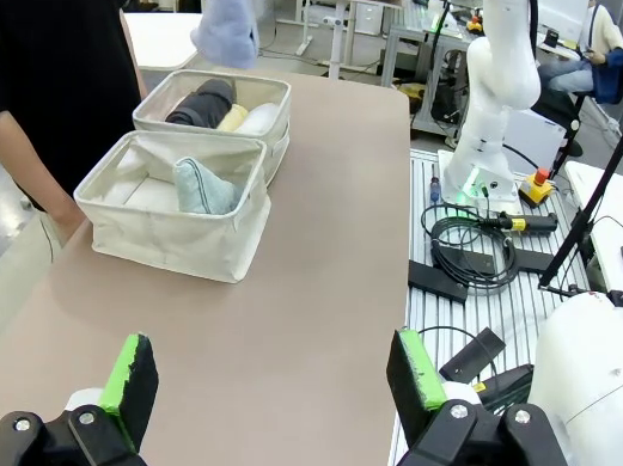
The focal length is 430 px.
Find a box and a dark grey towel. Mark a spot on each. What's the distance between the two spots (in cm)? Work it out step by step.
Box: pixel (139, 166), depth: about 82.2 cm
Dark grey towel: pixel (206, 106), depth: about 82.0 cm
Difference in the image plane: about 17.6 cm
Depth difference = 82.2 - 82.0 = 0.2 cm
Total distance = sqrt(difference in the image plane^2 + depth difference^2) = sqrt(17.6^2 + 0.2^2) = 17.6 cm
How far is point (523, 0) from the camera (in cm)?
66.6
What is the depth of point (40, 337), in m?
0.596
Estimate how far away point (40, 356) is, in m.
0.572
